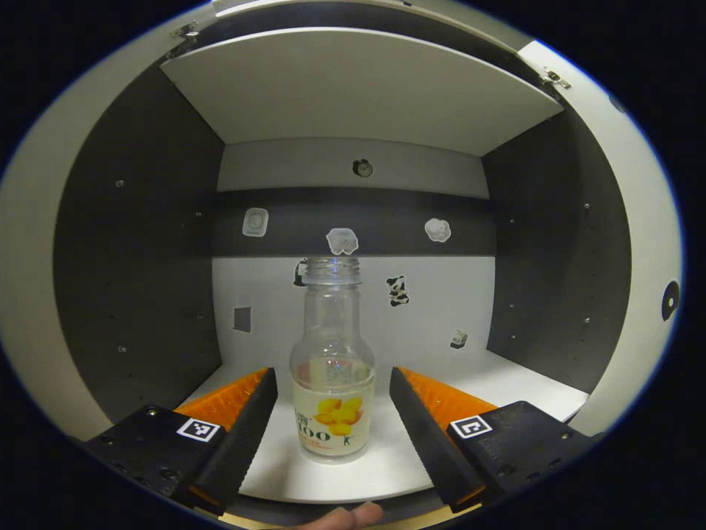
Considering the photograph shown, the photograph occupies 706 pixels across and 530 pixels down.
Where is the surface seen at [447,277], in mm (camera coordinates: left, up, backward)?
(-157, -22, -367)

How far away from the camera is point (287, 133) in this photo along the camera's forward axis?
0.32 m

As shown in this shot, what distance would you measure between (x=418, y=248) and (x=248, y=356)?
329 millimetres

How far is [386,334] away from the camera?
34.8cm

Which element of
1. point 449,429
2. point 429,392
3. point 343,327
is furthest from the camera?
point 343,327

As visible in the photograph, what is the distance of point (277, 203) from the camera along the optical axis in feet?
1.07

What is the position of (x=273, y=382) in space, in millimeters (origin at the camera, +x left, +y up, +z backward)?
(54, -94, -140)

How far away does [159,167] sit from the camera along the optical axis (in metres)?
0.16

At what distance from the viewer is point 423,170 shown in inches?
14.55

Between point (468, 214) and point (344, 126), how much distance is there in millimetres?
271

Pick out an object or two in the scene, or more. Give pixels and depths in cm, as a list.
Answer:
- yellow fruit label (337, 417): 12.8 cm

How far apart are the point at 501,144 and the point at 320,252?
406 mm

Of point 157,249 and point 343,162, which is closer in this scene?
point 157,249

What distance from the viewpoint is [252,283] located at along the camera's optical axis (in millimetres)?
317

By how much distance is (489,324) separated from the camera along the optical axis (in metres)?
0.38

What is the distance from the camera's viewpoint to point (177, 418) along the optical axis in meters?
0.06

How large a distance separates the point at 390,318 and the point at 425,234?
0.16 meters
